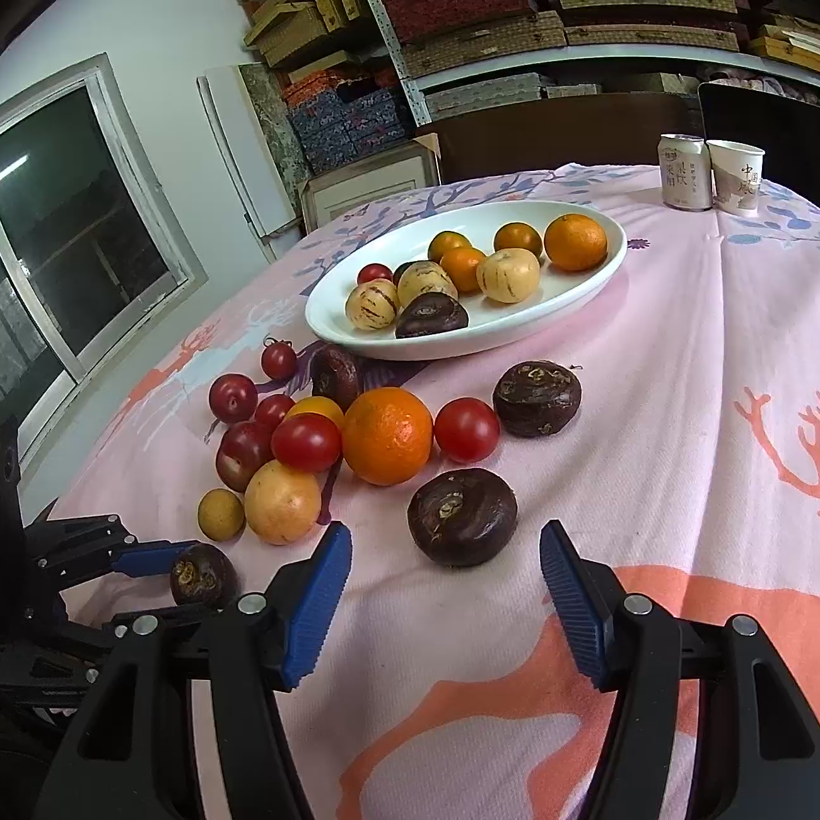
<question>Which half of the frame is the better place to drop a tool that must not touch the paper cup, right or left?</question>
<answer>left</answer>
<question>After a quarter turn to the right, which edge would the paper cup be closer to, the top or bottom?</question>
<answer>bottom</answer>
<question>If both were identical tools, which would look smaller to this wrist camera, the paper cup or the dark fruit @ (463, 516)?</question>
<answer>the paper cup</answer>
